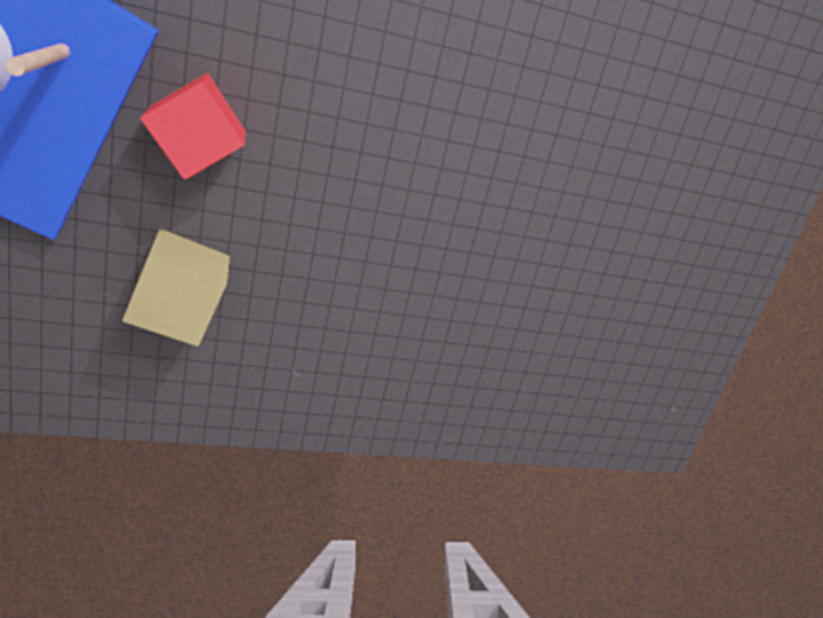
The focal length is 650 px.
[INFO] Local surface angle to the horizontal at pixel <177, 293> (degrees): 0°
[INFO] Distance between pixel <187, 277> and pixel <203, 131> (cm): 7 cm
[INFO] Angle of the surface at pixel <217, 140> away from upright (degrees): 90°
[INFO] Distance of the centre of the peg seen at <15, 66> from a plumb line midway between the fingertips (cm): 13 cm
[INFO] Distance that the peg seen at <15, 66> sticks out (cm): 6 cm
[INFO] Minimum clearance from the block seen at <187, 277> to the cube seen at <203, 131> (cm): 4 cm
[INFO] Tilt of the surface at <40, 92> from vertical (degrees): 90°
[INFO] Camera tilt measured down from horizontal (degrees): 61°
